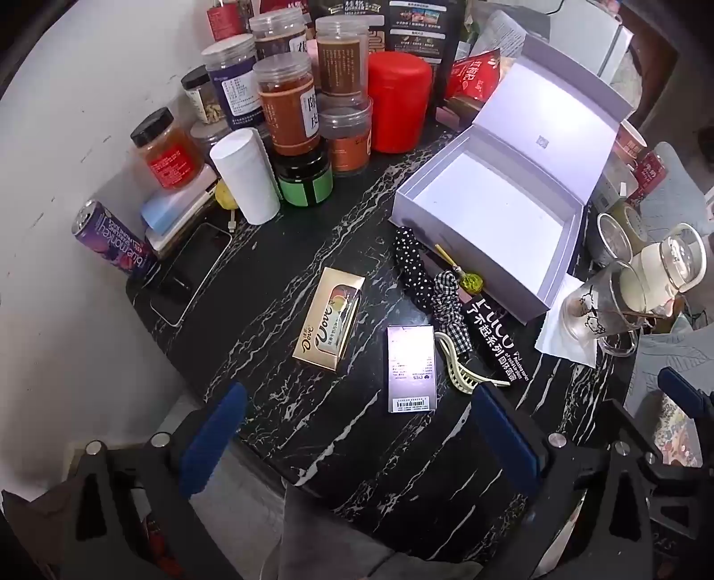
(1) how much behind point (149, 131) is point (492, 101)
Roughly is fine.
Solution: 12 centimetres.
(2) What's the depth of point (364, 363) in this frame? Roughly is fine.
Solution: 29 centimetres.
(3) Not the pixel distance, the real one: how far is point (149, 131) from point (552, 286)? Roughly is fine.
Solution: 52 centimetres.
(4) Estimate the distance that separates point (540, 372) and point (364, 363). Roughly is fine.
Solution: 22 centimetres.
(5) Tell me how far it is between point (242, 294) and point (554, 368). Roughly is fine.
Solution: 41 centimetres.
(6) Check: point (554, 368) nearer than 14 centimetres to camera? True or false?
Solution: False.
